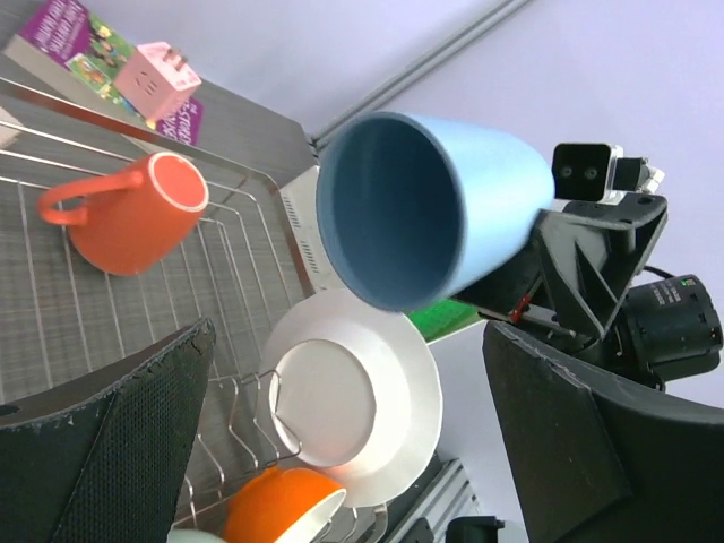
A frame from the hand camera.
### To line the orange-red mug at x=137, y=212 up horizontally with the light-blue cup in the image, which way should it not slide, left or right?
Left.

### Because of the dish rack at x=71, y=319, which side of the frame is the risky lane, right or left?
Left.

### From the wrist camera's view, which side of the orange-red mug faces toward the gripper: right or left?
Right.

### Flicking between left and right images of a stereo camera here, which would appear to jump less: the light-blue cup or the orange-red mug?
The orange-red mug.

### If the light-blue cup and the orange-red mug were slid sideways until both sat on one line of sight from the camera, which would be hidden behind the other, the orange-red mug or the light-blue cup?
The orange-red mug.

